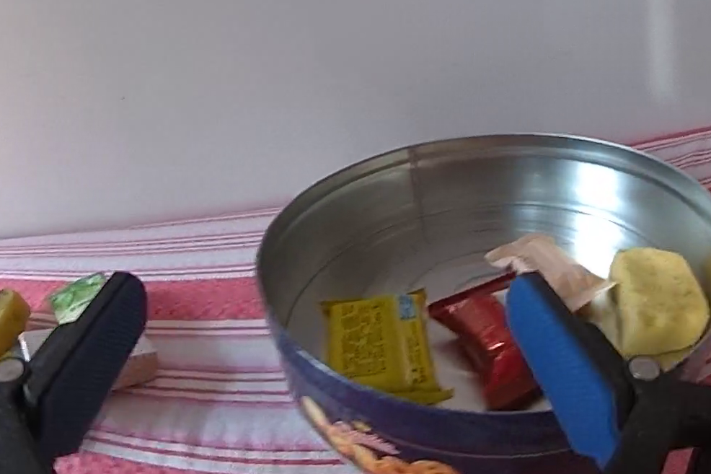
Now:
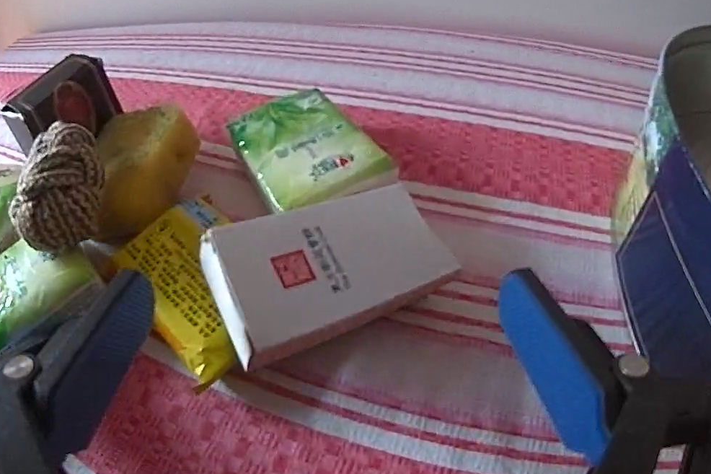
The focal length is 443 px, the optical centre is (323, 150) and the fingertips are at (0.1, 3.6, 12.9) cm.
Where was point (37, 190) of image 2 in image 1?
out of view
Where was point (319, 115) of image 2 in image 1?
[97, 286]
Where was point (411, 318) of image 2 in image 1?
[142, 391]
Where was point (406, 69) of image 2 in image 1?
[172, 251]
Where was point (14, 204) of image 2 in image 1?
out of view
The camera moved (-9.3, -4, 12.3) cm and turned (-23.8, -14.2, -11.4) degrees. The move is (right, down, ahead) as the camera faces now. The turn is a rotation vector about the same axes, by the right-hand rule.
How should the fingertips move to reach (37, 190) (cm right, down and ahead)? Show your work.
Same point in image 1: out of view, so can't triangulate
Depth by eye ~ 14.0 cm
Right of the camera ~ -10.7 cm
Down from the camera ~ 1.5 cm
From the fingertips = (right, down, depth) - fingertips = (-10.7, 1.5, 14.0) - (0.1, 3.6, 12.9) = (-10.8, -2.1, 1.1) cm
Between the fingers? no
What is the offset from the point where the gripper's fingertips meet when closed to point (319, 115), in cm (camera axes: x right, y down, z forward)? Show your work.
Same point in image 1: (97, 286)
Lens distortion: too large to triangulate
Depth by eye ~ 20.5 cm
Right of the camera = (x - centre x) * depth / focal length = (319 - 323) * 20.5 / 443 = -0.2 cm
Down from the camera = (y - centre y) * depth / focal length = (115 - 150) * 20.5 / 443 = -1.6 cm
From the fingertips = (right, down, depth) - fingertips = (-0.2, -1.6, 20.5) - (0.1, 3.6, 12.9) = (-0.3, -5.2, 7.6) cm
Between the fingers? no
